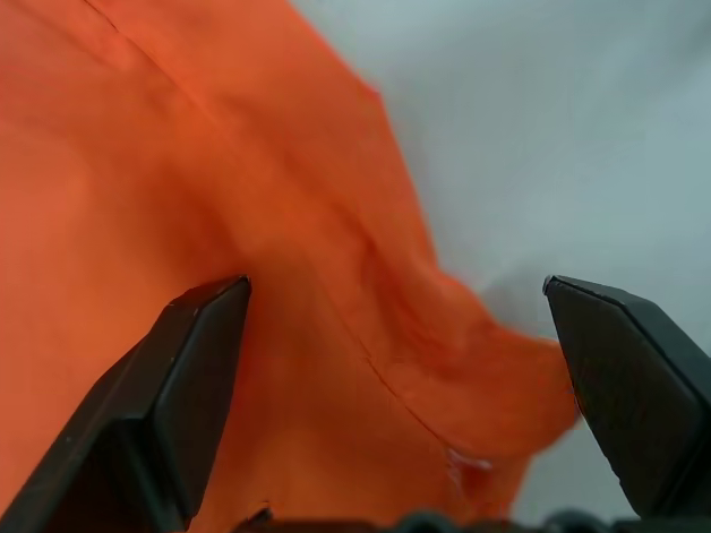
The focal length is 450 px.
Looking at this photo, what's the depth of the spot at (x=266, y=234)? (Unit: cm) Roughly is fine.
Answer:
about 10 centimetres
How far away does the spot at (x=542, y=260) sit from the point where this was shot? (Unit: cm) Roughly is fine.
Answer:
about 12 centimetres
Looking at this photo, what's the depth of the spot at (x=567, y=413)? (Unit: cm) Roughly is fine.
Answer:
about 10 centimetres
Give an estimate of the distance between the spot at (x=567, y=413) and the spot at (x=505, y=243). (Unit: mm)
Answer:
about 45 millimetres
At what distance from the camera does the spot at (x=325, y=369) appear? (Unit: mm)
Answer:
about 101 millimetres
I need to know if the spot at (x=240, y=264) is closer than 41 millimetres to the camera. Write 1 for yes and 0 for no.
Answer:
0
